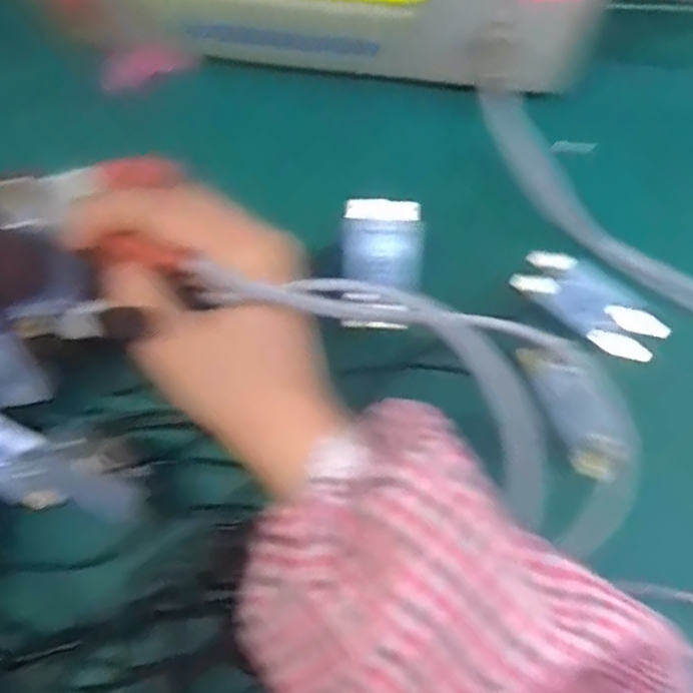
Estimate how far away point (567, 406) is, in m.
0.350
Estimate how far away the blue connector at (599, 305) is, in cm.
38.6
